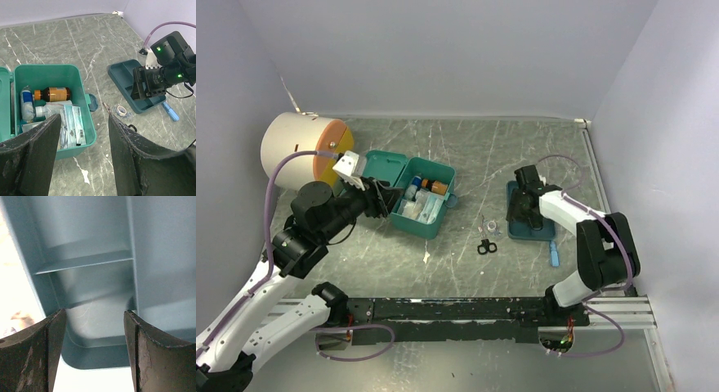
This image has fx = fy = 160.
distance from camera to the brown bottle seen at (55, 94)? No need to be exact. roughly 0.45 meters
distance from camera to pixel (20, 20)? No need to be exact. roughly 0.62 meters
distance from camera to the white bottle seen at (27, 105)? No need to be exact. roughly 0.40 meters
